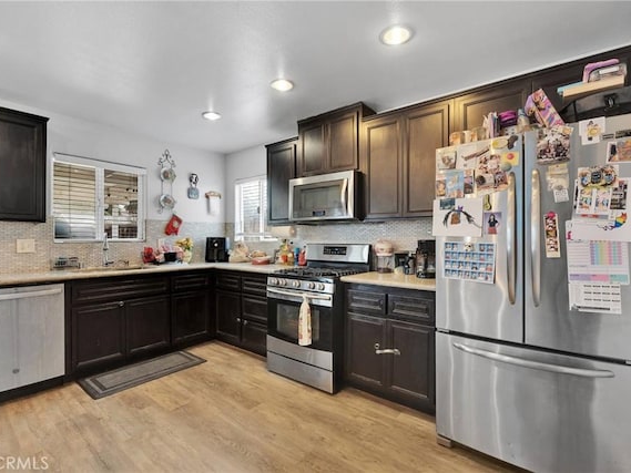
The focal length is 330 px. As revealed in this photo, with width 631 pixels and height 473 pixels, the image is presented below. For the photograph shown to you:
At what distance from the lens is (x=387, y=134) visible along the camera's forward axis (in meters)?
2.82

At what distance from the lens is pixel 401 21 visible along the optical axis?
6.02ft

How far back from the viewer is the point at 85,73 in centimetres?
238

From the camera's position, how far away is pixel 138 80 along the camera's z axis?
8.16ft

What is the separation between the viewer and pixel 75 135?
11.0 ft

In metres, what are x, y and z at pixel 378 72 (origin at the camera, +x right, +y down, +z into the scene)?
(0.46, -1.20, 2.41)

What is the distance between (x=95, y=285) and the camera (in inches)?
113

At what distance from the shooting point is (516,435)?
1.71 meters

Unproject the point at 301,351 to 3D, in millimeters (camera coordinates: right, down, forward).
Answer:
(-121, 971, 2778)

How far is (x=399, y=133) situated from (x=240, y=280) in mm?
2148

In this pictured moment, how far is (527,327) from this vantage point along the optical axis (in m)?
1.69

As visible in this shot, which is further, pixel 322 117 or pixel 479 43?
pixel 322 117

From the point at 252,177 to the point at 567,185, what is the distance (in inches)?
139

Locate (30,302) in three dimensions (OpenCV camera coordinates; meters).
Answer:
(-2.20, 0.51, 2.52)

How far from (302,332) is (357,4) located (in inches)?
87.4

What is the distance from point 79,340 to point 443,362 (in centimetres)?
289

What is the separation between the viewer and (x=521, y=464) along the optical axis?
170 centimetres

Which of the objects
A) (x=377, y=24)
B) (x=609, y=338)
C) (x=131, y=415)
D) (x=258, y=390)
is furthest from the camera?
(x=258, y=390)

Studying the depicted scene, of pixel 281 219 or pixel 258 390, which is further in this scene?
pixel 281 219

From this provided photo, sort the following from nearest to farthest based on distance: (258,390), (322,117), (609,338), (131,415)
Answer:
(609,338) < (131,415) < (258,390) < (322,117)

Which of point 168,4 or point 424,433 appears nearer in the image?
point 168,4

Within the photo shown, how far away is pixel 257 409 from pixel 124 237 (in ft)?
8.44

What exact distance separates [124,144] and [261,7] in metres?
2.77
